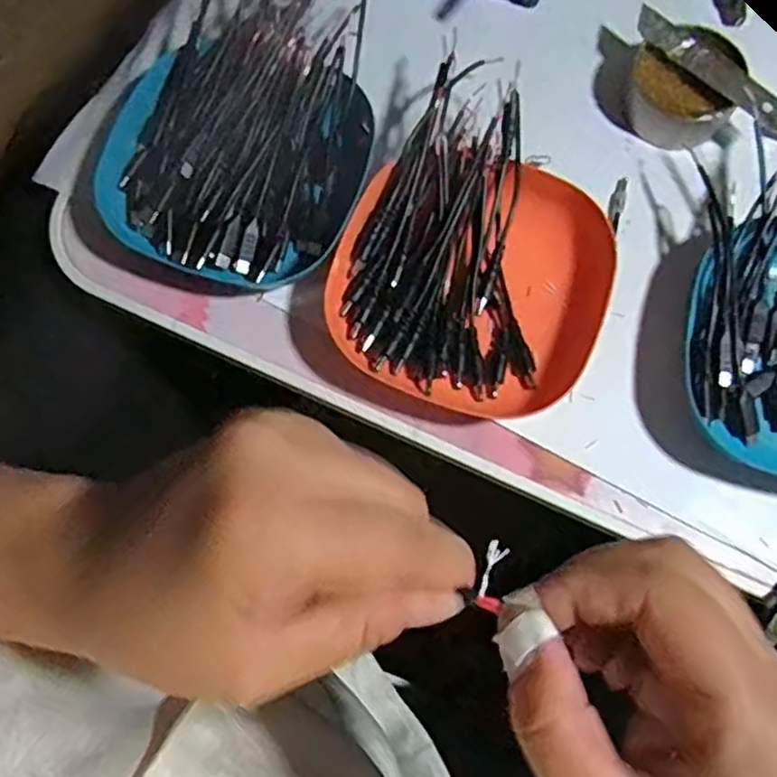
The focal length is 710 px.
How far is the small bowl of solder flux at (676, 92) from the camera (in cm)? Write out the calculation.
Edge pixels: (685, 25), (684, 149)
True span ≈ 7.1 cm
Span in the image = sqrt((685 - 684)^2 + (149 - 25)^2) = 124 px
Depth = focal length * true span / span in the image = 710 * 7.1 / 124 = 40.7 cm
